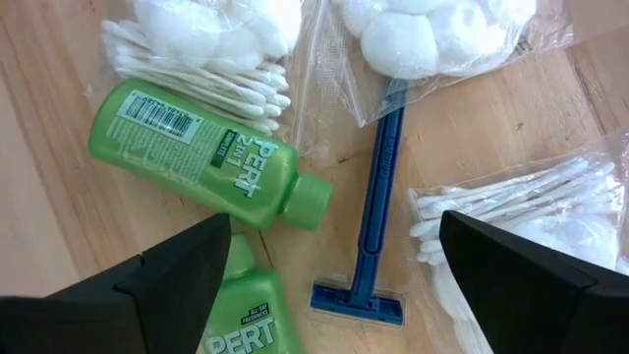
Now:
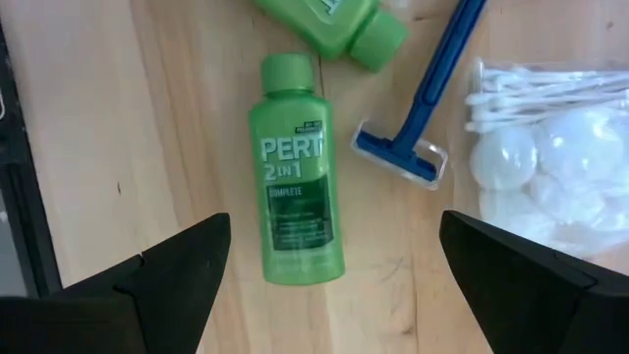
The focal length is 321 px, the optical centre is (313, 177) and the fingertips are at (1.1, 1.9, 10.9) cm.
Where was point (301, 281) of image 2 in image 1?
out of view
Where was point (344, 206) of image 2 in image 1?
out of view
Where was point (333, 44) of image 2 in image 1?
[263, 217]
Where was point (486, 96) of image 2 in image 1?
[428, 225]
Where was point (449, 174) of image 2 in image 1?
[416, 311]
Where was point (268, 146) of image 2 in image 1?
[217, 345]
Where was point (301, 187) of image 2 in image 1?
out of view
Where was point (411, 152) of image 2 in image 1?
[371, 299]
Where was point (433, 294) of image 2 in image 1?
out of view
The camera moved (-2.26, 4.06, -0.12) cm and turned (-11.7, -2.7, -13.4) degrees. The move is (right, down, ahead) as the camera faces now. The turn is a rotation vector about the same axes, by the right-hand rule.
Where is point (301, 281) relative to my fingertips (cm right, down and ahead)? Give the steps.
Same point in image 1: out of view, so can't triangulate
Estimated depth: about 13.4 cm
Right of the camera = (x - centre x) * depth / focal length = (301 - 313) * 13.4 / 321 = -0.5 cm
Down from the camera = (y - centre y) * depth / focal length = (281 - 177) * 13.4 / 321 = 4.3 cm
From the fingertips = (right, down, depth) - fingertips = (-0.5, 4.3, 13.4) - (1.1, 1.9, 10.9) = (-1.6, 2.4, 2.5) cm
Between the fingers? no
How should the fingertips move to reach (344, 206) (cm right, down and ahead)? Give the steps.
Same point in image 1: out of view, so can't triangulate
Estimated depth: about 15.9 cm
Right of the camera = (x - centre x) * depth / focal length = (344 - 313) * 15.9 / 321 = 1.5 cm
Down from the camera = (y - centre y) * depth / focal length = (206 - 177) * 15.9 / 321 = 1.4 cm
From the fingertips = (right, down, depth) - fingertips = (1.5, 1.4, 15.9) - (1.1, 1.9, 10.9) = (0.4, -0.5, 5.0) cm
Between the fingers? no
